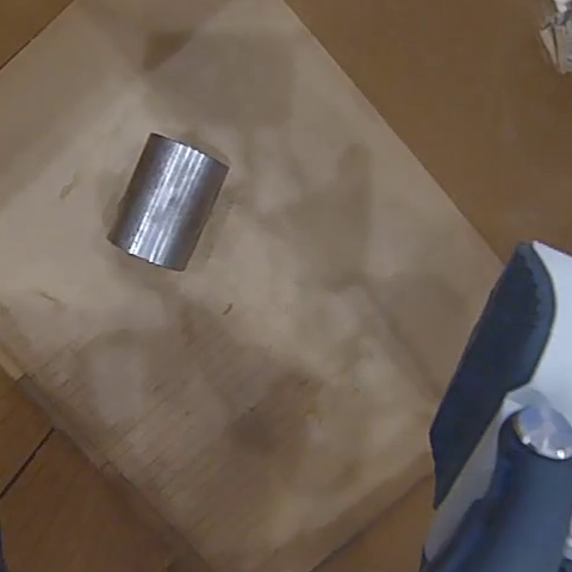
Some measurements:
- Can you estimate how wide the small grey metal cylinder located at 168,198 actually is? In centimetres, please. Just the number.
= 3.7
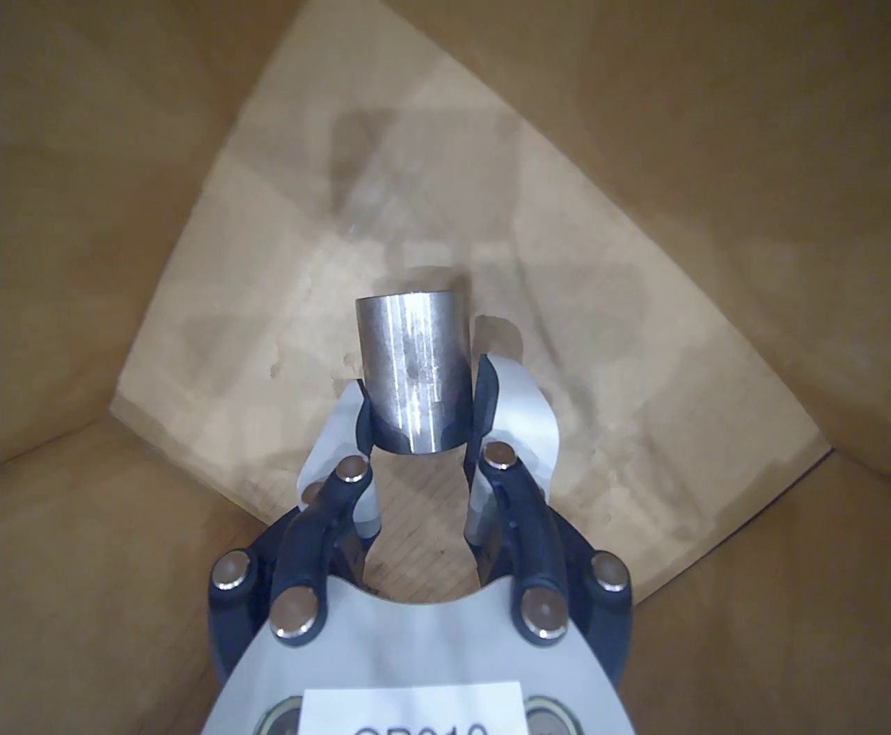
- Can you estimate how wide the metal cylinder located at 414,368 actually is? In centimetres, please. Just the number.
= 3.4
